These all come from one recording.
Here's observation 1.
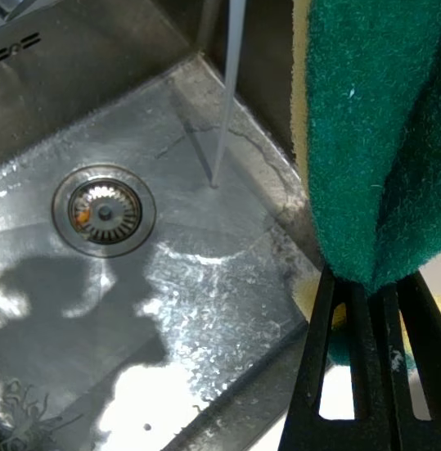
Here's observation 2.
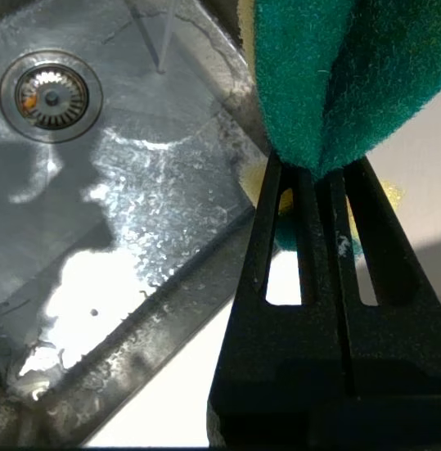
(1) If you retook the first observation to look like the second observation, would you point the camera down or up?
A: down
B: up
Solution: A
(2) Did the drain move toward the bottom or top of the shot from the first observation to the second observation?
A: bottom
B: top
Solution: B
